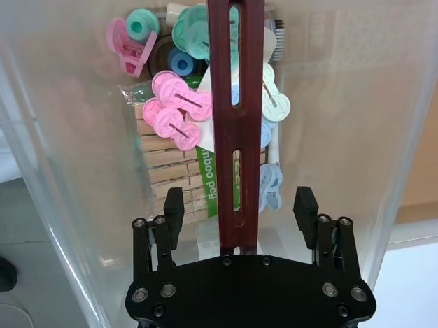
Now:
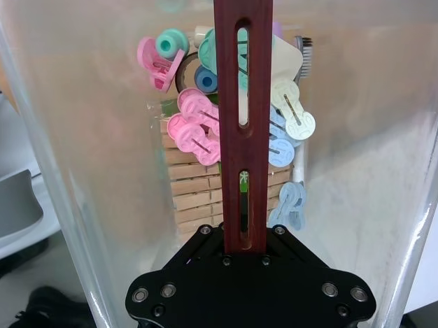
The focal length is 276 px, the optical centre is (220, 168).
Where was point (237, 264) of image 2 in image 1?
on the gripper
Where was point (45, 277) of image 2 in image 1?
out of view
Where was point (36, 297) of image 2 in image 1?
out of view
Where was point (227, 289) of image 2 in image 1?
on the gripper
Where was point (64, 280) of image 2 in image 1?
out of view
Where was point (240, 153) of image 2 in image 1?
moved
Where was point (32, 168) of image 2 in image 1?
out of view
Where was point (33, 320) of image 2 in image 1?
out of view
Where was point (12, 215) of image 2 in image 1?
out of view
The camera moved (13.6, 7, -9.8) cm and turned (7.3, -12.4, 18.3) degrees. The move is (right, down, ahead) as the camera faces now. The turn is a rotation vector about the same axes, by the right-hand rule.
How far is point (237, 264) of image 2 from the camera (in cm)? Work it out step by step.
Same point in image 1: it moves with the camera, so can't triangulate
Depth ≈ 12.1 cm
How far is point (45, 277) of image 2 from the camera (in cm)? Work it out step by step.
Same point in image 1: out of view, so can't triangulate
Depth ≈ 103.8 cm
